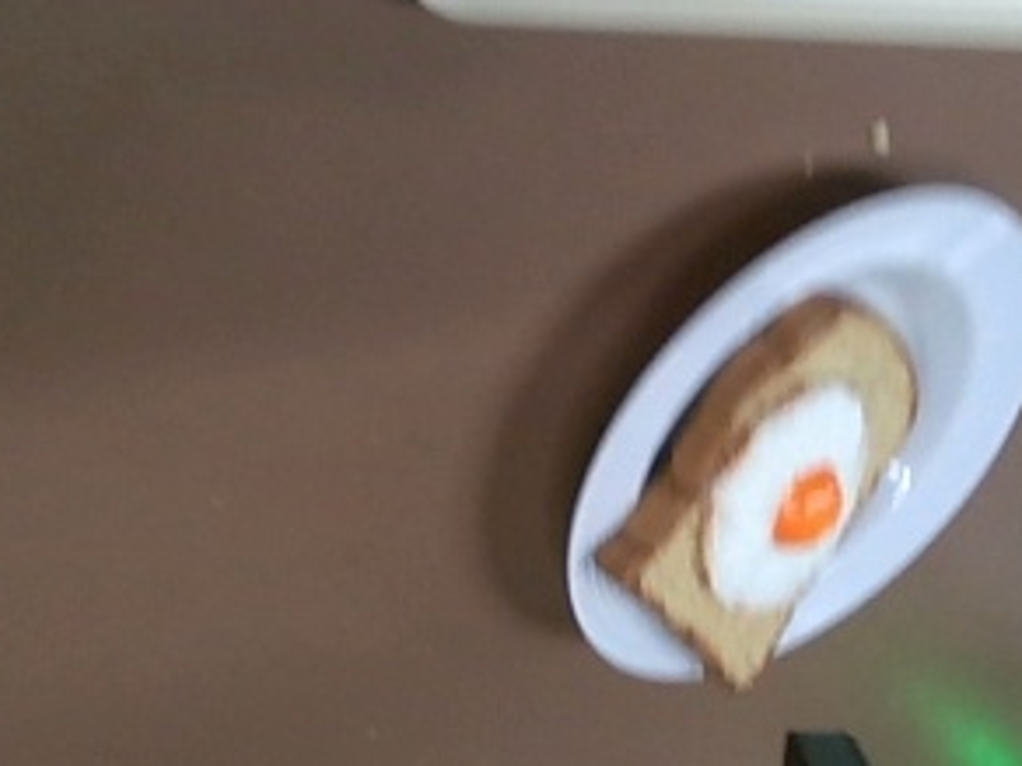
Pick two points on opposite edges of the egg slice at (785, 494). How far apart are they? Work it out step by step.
Real span: about 8.8 cm
Opposite edges: (724, 599), (846, 391)
Span in pixels = sqrt((846 - 724)^2 + (599 - 391)^2) = 241 px
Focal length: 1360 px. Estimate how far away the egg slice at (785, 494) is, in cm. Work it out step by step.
Depth = focal length * real span / span in pixels = 1360 * 8.8 / 241 = 49.7 cm
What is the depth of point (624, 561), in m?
0.466
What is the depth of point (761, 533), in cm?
48.7
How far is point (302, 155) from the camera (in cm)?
36.6
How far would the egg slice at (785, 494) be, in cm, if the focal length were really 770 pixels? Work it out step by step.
Depth = focal length * real span / span in pixels = 770 * 8.8 / 241 = 28.1 cm
